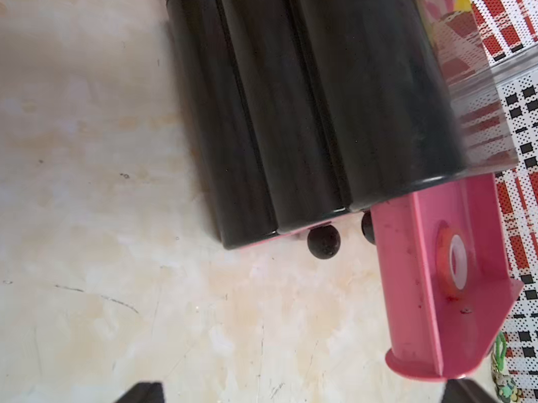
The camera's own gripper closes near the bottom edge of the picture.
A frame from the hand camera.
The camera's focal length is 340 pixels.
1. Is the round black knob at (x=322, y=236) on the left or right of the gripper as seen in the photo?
Right.
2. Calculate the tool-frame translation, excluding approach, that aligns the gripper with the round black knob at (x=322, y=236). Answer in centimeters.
2.0 cm to the right, 7.3 cm down.
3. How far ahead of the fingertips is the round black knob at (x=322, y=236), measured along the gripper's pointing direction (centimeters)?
Approximately 19.7 cm.
